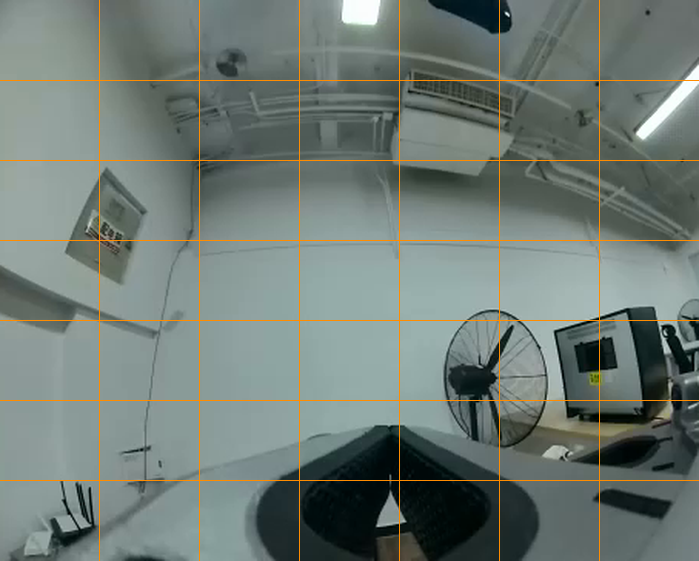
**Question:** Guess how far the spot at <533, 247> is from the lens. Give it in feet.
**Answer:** 6.8 feet

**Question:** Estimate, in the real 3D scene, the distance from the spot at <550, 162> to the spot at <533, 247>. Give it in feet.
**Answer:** 3.1 feet

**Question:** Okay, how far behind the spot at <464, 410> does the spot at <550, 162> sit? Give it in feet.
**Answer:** 2.3 feet

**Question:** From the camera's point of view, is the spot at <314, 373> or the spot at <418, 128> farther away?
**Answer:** the spot at <418, 128>

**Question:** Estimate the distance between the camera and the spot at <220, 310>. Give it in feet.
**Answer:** 5.8 feet

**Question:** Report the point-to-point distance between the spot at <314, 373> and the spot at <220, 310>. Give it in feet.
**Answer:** 3.0 feet

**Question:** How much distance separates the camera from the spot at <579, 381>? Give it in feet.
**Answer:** 2.5 feet

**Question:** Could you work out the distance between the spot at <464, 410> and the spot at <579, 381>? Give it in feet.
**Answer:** 2.2 feet

